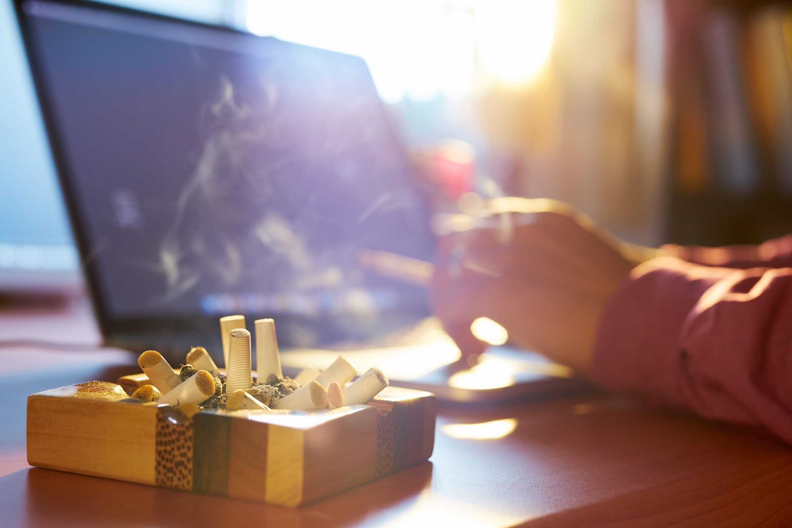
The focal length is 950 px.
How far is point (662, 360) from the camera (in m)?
0.430
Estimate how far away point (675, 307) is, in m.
0.440
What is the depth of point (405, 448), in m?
0.321
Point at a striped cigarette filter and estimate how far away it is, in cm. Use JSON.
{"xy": [238, 361], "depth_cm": 31.4}
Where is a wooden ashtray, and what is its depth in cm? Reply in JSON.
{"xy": [230, 441], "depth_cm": 28.8}
